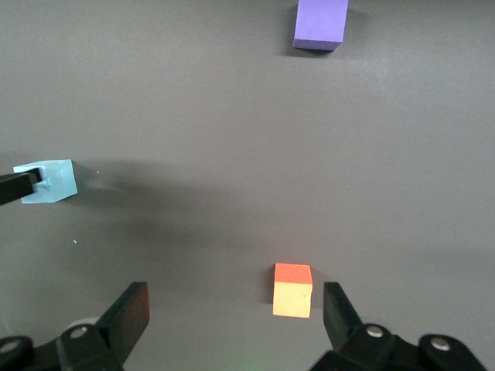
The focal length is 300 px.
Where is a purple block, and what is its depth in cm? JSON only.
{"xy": [320, 22], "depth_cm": 37.3}
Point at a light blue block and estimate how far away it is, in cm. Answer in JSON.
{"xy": [57, 185], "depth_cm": 49.3}
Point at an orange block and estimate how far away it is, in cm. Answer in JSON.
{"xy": [292, 289], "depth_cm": 46.4}
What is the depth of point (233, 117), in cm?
47.3
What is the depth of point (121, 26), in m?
0.46
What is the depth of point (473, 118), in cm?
43.6
